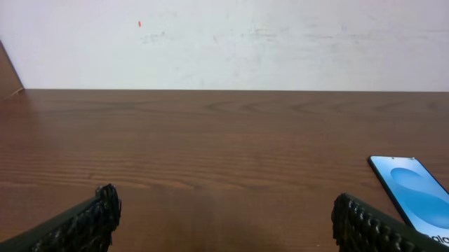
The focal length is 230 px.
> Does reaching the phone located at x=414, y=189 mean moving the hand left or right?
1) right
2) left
1
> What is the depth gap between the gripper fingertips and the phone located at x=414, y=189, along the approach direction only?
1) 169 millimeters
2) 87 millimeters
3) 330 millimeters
1
